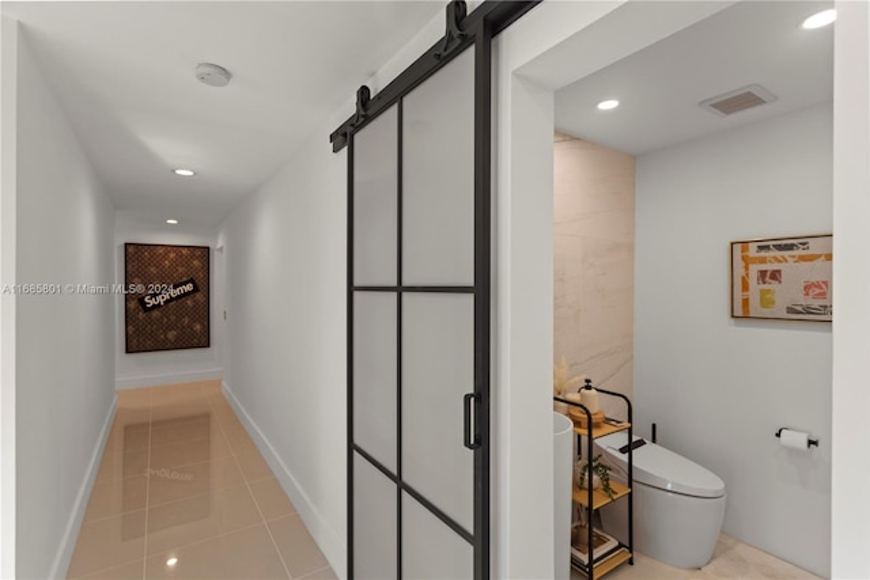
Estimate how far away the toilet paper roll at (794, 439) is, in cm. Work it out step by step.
Edge pixels: (779, 436), (808, 442)
Actual size ≈ 15.7 cm
Apparent size = √((808 − 779)² + (442 − 436)²) = 30 px
Focal length ≈ 420 px
Distance from the camera = focal length × actual size / apparent size = 420 × 15.7 / 30 = 219.8 cm
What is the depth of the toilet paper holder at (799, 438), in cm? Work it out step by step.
Edge pixels: (774, 434), (818, 445)
Actual size ≈ 23.7 cm
Apparent size = √((818 − 774)² + (445 − 434)²) = 45 px
Distance from the camera = focal length × actual size / apparent size = 420 × 23.7 / 45 = 221.2 cm
